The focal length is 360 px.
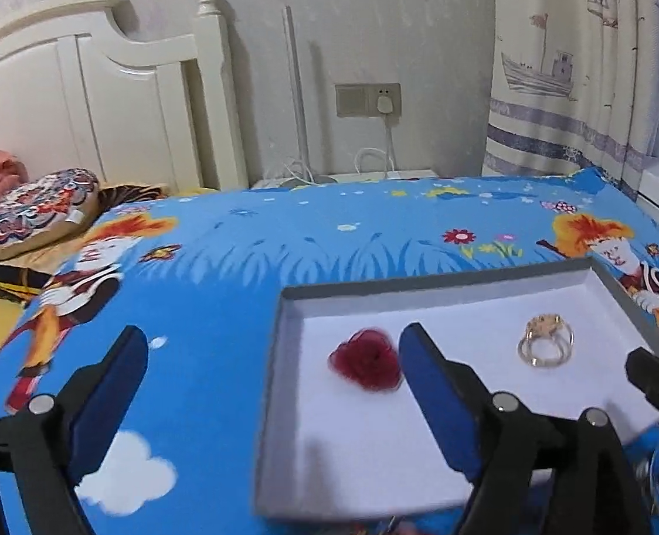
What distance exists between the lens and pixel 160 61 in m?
0.743

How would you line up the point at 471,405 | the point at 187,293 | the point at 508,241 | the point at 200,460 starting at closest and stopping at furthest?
the point at 471,405, the point at 200,460, the point at 187,293, the point at 508,241

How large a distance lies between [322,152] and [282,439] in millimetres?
868

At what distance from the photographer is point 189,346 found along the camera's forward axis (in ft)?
0.867

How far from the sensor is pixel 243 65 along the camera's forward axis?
81.5 centimetres

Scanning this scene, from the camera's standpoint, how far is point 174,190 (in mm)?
954

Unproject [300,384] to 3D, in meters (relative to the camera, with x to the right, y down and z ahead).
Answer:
(-0.017, 0.077, 0.230)

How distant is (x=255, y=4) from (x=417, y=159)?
60.7cm

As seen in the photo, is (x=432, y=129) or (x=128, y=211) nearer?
(x=128, y=211)

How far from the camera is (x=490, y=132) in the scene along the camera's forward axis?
2.333 feet

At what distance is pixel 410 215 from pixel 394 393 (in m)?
0.254

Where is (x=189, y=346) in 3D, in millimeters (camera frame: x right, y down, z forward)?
(-107, 63, 264)

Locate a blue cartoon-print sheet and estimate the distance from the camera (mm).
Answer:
(264, 260), 361 mm

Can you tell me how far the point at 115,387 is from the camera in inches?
3.15

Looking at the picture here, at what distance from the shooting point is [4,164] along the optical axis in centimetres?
79.6

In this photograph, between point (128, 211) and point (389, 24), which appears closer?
point (128, 211)

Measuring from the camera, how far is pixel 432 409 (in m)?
0.090

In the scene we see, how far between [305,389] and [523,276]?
0.200m
